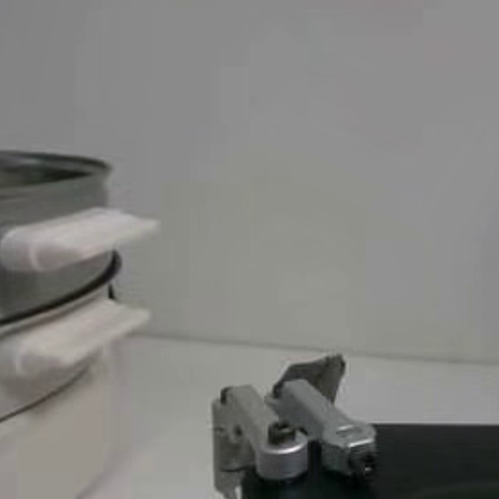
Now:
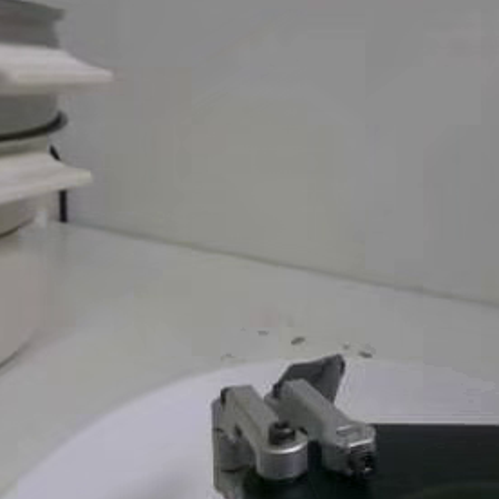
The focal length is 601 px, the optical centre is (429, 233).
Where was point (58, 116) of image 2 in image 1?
[113, 259]
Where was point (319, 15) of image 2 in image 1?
[331, 118]
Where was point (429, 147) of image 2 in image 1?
[447, 225]
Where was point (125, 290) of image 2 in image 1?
[184, 398]
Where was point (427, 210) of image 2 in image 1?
[453, 283]
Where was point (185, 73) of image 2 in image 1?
[215, 185]
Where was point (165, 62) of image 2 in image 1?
[196, 178]
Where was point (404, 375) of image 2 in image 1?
hidden
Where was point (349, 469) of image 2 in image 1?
on the gripper
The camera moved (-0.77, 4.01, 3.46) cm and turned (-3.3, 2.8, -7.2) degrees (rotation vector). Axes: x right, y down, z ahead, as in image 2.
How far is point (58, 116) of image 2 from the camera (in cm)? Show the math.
Match in image 1: (113, 259)
Lens distortion: small
With the camera's turn undone = (113, 259) rotated by (3.3, -2.8, 7.2) degrees = (76, 182)
Shift in y = 182 − 116 = 66 px
Pixels from centre = 182 − 233 = -51 px
Depth = (focal length × move down − pixels from centre × move ahead) ÷ shift = (601 × 4.01 − (-51) × 3.46) ÷ 66 = (2410.01 − (-176.46)) ÷ 66 = 2586.47 ÷ 66 = 39.2 cm
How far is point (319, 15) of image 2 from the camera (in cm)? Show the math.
Match in image 1: (331, 118)
Lens distortion: small
With the camera's turn undone = (331, 118) rotated by (3.3, -2.8, 7.2) degrees = (317, 67)
Shift in y = 67 − 15 = 52 px
Pixels from centre = 67 − 233 = -166 px
Depth = (focal length × move down − pixels from centre × move ahead) ÷ shift = (601 × 4.01 − (-166) × 3.46) ÷ 52 = (2410.01 − (-574.36)) ÷ 52 = 2984.37 ÷ 52 = 57.4 cm
